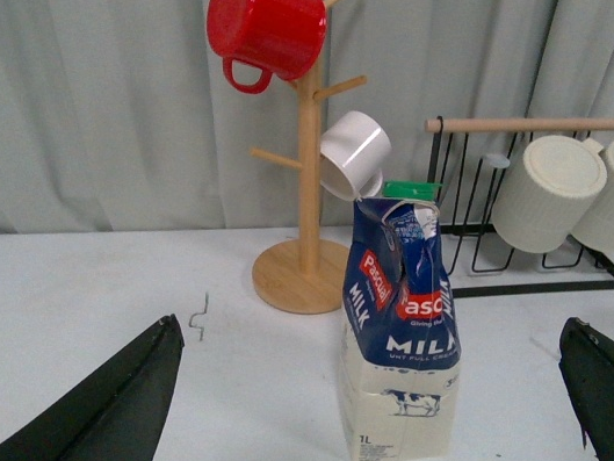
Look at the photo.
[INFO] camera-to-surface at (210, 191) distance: 57.2 centimetres
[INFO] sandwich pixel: can't see any sandwich
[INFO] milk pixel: (401, 337)
